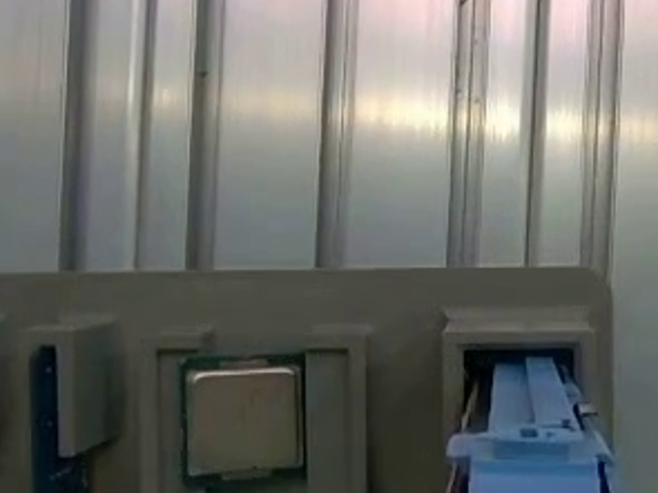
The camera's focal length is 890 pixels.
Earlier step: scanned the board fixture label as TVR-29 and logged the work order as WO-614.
Operator: In this image, is the surface at (552, 99) over 0.14 m away from the camera? (Y/N)
Robot: Y
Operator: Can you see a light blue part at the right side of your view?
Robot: Yes, there is a light blue part at the lower right.
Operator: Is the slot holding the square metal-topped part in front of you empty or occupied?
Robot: Occupied, by the chip.
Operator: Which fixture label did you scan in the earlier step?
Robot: TVR-29
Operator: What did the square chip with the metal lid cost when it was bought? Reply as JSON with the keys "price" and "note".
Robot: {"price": null, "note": "The photo can't show what the chip cost."}
